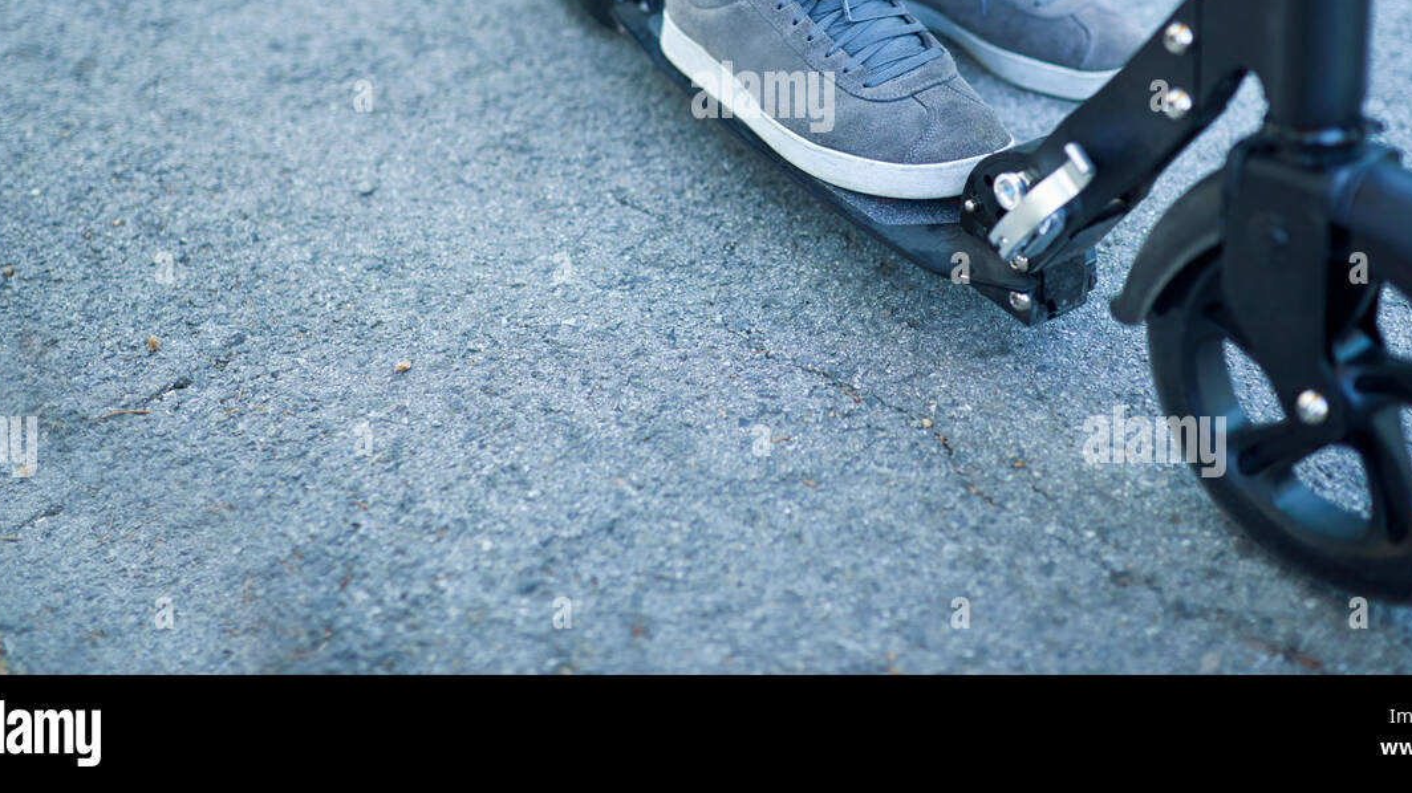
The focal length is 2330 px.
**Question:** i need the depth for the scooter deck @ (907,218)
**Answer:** Its depth is about 51.6 inches.

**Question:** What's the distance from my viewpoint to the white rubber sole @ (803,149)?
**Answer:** It's 53.0 inches away.

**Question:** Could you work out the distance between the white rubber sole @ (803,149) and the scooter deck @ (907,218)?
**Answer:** Somewhere around 3.1 inches.

